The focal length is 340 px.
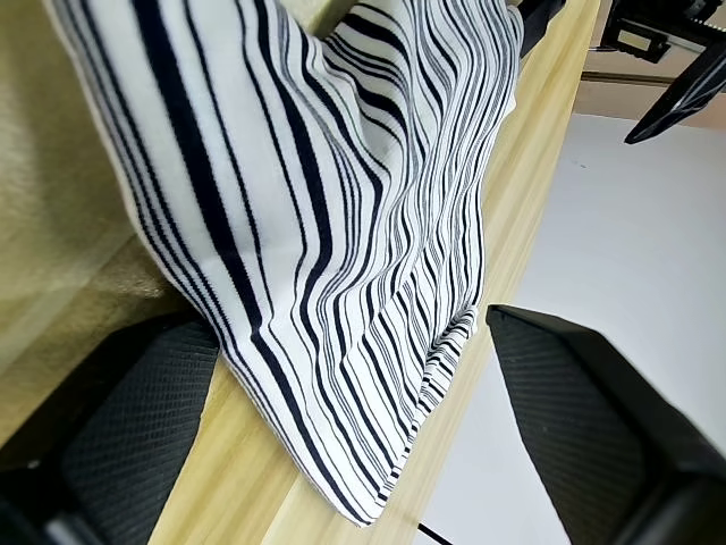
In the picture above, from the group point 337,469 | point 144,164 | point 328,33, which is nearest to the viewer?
point 144,164

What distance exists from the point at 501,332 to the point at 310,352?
0.214 ft

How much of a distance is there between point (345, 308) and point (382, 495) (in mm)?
154

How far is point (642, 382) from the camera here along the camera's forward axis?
6.0cm

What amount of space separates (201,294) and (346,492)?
15.2 centimetres

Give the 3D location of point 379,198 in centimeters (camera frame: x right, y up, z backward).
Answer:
(0.6, 3.2, -11.6)

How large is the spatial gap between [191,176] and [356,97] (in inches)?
2.32

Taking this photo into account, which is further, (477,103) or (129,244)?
(477,103)

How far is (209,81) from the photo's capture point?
0.06 metres

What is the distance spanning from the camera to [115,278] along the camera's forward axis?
0.07 m

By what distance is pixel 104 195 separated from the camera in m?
0.07

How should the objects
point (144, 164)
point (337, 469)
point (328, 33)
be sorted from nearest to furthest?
point (144, 164) → point (328, 33) → point (337, 469)

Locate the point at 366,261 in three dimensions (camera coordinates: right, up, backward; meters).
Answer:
(0.002, 0.011, -0.128)

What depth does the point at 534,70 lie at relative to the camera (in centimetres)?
25.6

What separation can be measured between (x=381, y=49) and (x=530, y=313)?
8.7 centimetres

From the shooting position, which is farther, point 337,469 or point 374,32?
point 337,469

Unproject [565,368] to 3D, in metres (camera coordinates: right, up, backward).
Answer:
(0.039, -0.015, -0.066)

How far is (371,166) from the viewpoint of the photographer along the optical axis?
109 mm

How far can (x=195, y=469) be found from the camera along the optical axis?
0.10m

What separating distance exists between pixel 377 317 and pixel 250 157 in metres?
0.11

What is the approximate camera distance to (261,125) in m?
0.07

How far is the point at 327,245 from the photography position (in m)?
0.10

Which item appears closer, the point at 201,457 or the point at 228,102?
the point at 228,102
